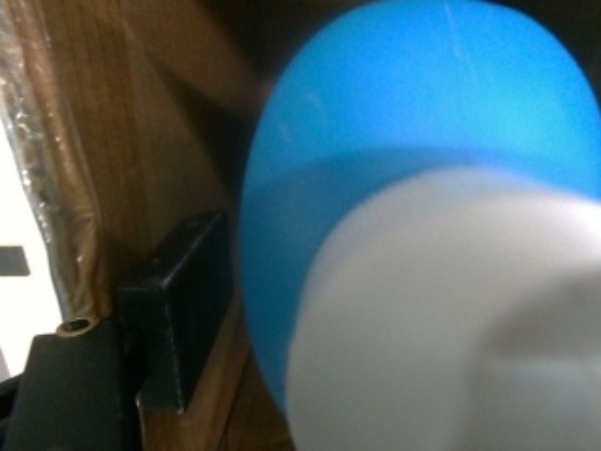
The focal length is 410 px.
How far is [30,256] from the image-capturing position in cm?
28.3

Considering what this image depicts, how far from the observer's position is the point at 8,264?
284 mm

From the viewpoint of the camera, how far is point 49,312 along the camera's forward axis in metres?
0.29

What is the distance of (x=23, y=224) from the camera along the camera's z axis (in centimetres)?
27.4

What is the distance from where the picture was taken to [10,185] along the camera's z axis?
0.27 m
